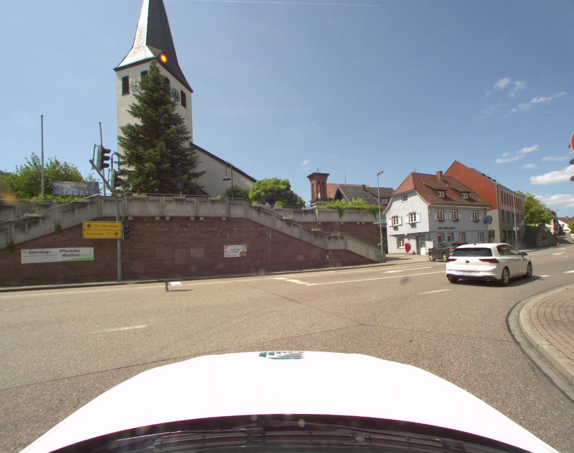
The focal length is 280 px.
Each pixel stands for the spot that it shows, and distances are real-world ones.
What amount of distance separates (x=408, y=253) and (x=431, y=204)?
6363 millimetres

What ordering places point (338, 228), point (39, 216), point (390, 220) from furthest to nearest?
1. point (390, 220)
2. point (338, 228)
3. point (39, 216)

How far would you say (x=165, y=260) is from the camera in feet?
59.3

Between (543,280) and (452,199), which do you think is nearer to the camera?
(543,280)

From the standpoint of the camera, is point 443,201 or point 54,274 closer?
point 54,274

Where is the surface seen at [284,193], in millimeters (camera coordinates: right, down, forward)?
(-301, -3227, 27914)

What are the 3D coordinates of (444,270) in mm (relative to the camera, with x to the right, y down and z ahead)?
(5700, 1600, 10140)

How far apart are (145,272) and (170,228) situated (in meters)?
3.25

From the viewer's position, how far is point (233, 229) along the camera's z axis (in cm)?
2021

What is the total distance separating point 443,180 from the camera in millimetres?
36968

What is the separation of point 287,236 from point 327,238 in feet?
11.8

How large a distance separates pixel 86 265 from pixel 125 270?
212 centimetres

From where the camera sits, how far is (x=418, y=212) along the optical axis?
3279cm

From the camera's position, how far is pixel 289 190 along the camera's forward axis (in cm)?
2875

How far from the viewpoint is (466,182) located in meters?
44.2

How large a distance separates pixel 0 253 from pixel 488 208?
174 ft

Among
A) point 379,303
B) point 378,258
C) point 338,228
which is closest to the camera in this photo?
point 379,303

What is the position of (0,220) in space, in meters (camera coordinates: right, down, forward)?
(-18.04, -0.34, 16.78)

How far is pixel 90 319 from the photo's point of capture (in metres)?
6.00

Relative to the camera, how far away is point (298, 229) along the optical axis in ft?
72.9

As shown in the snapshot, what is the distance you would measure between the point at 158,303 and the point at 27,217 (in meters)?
13.4

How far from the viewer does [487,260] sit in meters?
9.20

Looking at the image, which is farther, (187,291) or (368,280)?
(368,280)
